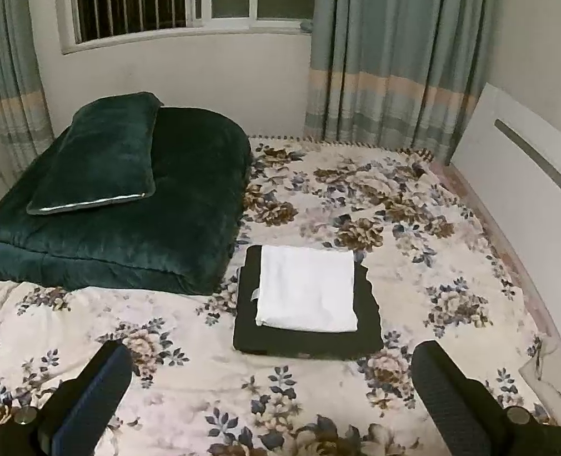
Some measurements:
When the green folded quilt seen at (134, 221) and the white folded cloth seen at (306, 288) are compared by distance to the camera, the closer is the white folded cloth.
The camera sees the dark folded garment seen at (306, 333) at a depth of 676mm.
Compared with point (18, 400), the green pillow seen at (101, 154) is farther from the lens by 374mm.
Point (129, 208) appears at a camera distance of 858mm.
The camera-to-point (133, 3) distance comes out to 1460mm.
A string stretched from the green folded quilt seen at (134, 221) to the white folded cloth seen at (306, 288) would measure 481mm.
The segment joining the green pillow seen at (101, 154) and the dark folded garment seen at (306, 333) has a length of 777mm.
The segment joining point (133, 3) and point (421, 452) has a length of 2241mm.
